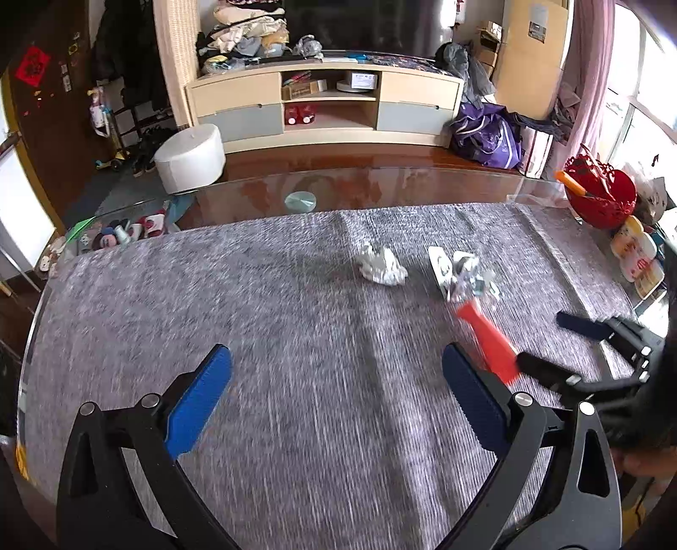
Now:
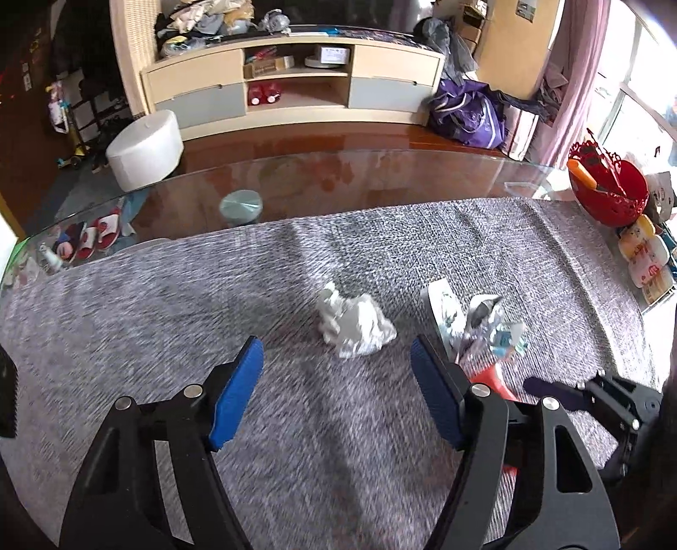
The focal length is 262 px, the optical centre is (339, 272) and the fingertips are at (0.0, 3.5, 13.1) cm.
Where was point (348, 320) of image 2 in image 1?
[378, 259]
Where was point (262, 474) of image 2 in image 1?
[315, 364]
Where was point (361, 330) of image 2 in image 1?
[386, 264]
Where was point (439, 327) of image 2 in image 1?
[437, 276]
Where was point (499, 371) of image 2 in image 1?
[478, 304]
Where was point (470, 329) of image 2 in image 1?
[456, 275]
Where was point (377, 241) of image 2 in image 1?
[397, 227]
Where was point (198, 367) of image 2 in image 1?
[275, 295]
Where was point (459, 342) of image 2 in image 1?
[449, 284]
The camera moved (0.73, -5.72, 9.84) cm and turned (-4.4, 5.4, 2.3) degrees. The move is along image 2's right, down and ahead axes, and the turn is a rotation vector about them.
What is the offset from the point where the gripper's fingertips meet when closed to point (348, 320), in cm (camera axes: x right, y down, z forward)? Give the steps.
In image 1: (378, 259)
Lens distortion: small
Without the rotation = (378, 259) rotated by (4.4, -5.4, -2.3) degrees = (352, 238)
Shift in y = 238 - 320 = -82 px
Pixels from centre = 238 - 272 = -34 px
Depth = (focal length · move down - pixels from centre · move ahead) / shift = (262 · (-5.72) - (-34) · 9.84) / (-82) = (-1498.64 - (-334.56)) / (-82) = -1164.08 / (-82) = 14.2 cm
Right of the camera = (x - centre x) · depth / focal length = (348 - 339) · 14.2 / 262 = 0.5 cm
Down from the camera = (y - centre y) · depth / focal length = (320 - 272) · 14.2 / 262 = 2.6 cm
Offset = (right, down, depth) - fingertips = (0.5, 2.6, 14.2) - (0.0, 3.5, 13.1) = (0.5, -0.9, 1.1) cm
Between the fingers? maybe
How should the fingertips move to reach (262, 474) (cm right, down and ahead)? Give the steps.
In image 1: (315, 364)
Lens distortion: too large to triangulate
Depth by eye ≈ 11.5 cm
Right of the camera ≈ -4.6 cm
Down from the camera ≈ 11.9 cm
Offset = (right, down, depth) - fingertips = (-4.6, 11.9, 11.5) - (0.0, 3.5, 13.1) = (-4.6, 8.4, -1.6) cm
Between the fingers? no
